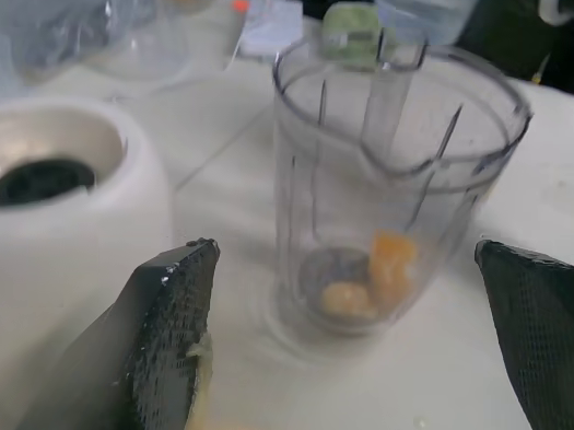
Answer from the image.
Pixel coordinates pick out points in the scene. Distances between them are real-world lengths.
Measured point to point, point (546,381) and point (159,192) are 19.0 cm apart.
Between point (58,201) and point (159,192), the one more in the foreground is point (58,201).
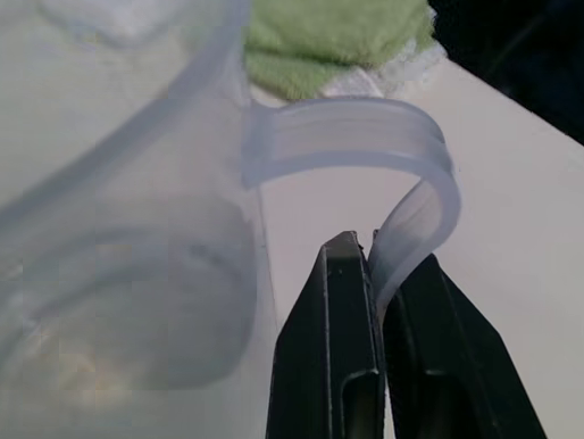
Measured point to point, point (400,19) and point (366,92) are 5.4 cm apart.
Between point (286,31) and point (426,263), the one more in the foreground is point (426,263).
